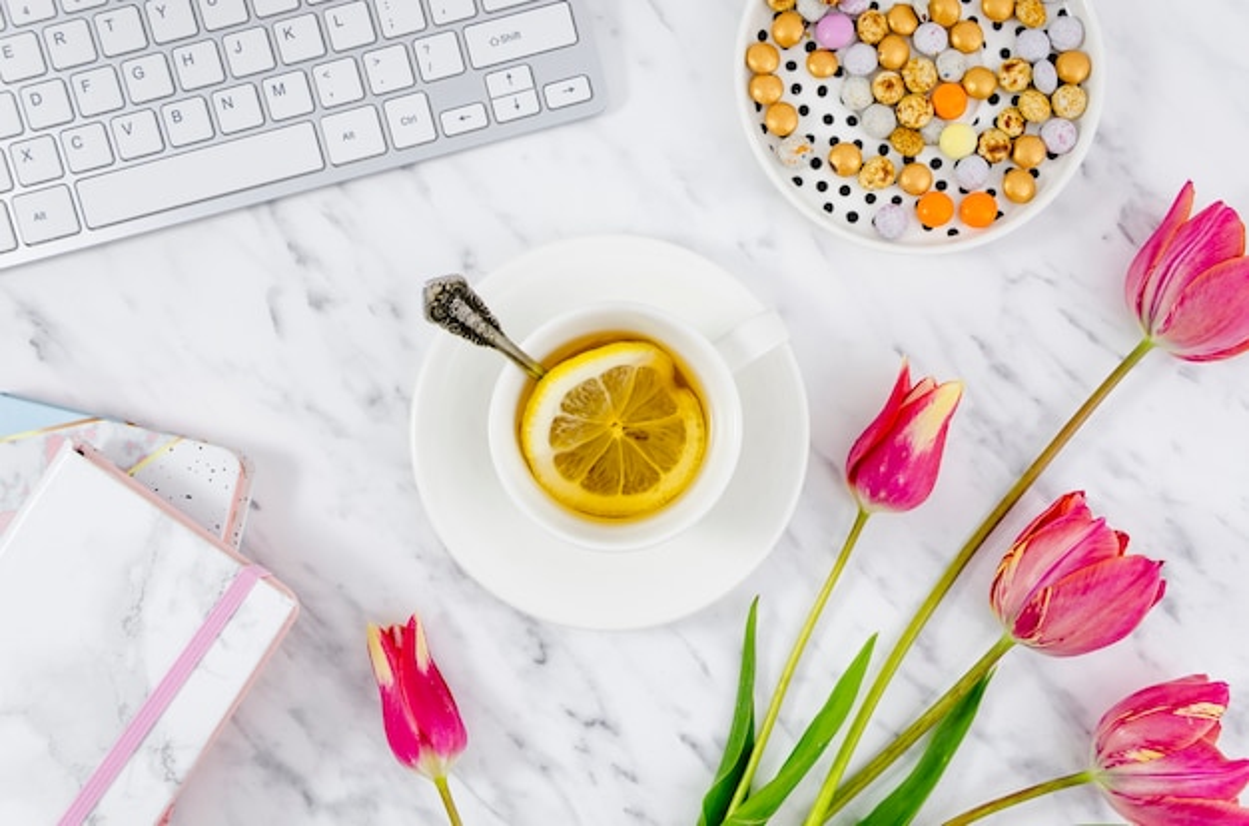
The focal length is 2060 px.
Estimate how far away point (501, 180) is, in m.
0.79
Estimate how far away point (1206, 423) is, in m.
0.80
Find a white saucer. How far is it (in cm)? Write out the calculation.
Location: (531, 545)
Edges: (595, 238), (615, 625)
Span in the image = sqrt((615 - 595)^2 + (625 - 238)^2) = 388 px
Actual span: about 14.3 cm
Distance from the camera = focal length * actual span / span in the image = 2060 * 14.3 / 388 = 75.9 cm
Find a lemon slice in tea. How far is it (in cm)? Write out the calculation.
Location: (613, 431)
Edges: (521, 441), (703, 421)
Span in the image = sqrt((703 - 521)^2 + (441 - 421)^2) = 183 px
Actual span: about 6.5 cm
Distance from the camera = focal length * actual span / span in the image = 2060 * 6.5 / 183 = 73.2 cm
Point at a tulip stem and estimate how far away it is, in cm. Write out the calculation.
Location: (958, 569)
Edges: (811, 821), (1146, 338)
Span in the image = sqrt((1146 - 811)^2 + (821 - 338)^2) = 588 px
Actual span: about 21.8 cm
Distance from the camera = focal length * actual span / span in the image = 2060 * 21.8 / 588 = 76.4 cm
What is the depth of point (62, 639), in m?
0.75
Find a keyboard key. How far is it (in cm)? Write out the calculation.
Location: (200, 174)
Edges: (82, 206), (318, 146)
Span in the image = sqrt((318 - 82)^2 + (206 - 146)^2) = 244 px
Actual span: about 9.1 cm
Distance from the camera = focal length * actual span / span in the image = 2060 * 9.1 / 244 = 76.8 cm
